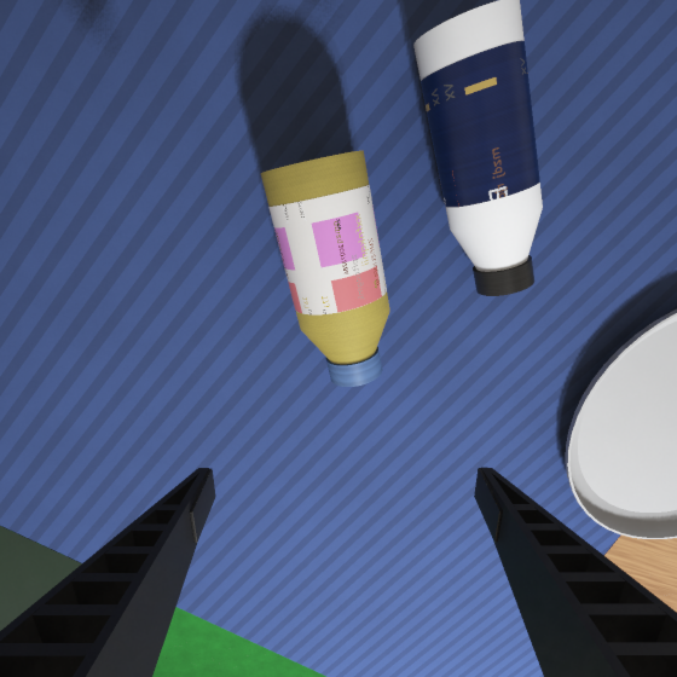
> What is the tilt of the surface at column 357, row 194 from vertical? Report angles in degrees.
48 deg
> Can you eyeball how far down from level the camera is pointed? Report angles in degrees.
69 deg
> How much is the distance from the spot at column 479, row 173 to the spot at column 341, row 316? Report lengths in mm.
90 millimeters
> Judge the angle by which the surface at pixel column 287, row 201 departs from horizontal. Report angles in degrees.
38 deg
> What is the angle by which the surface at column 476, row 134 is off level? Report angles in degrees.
28 deg
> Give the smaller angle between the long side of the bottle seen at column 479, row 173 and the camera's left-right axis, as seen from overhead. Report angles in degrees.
73 deg
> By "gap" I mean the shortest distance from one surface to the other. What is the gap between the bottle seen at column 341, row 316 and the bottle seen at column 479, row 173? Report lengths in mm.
35 millimeters
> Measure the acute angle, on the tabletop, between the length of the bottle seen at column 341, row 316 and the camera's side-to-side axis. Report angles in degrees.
78 deg
